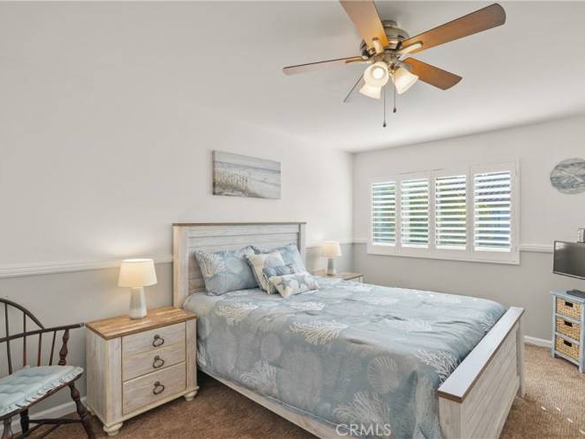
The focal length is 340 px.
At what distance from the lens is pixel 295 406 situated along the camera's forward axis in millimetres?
2035

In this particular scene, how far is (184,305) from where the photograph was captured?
2.98 meters

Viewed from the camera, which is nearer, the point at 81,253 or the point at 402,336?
the point at 402,336

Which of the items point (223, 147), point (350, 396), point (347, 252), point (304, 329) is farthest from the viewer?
point (347, 252)

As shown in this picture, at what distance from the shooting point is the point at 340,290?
3173 millimetres

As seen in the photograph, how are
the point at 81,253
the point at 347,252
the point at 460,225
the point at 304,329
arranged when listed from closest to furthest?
the point at 304,329 → the point at 81,253 → the point at 460,225 → the point at 347,252

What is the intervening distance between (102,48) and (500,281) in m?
4.42

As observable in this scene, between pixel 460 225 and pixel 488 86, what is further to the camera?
pixel 460 225

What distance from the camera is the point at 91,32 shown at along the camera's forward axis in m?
1.96

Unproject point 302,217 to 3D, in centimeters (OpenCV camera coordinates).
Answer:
(13, -3, 446)

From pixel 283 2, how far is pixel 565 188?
11.6ft

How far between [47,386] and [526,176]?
4.62 meters

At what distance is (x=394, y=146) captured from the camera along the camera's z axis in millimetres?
4791

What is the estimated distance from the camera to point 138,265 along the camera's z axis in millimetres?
2506

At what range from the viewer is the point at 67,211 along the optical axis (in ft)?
8.16

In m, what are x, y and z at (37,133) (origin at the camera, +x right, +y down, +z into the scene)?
(-1.78, -0.60, 2.37)

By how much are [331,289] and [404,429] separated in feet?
5.44

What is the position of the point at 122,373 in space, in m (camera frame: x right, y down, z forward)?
(-1.14, 1.03, 2.28)

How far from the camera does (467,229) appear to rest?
4.17m

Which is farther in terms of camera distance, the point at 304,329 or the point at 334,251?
the point at 334,251

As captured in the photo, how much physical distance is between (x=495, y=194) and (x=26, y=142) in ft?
14.7

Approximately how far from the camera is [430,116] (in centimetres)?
348

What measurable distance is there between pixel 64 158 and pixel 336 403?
2466 millimetres
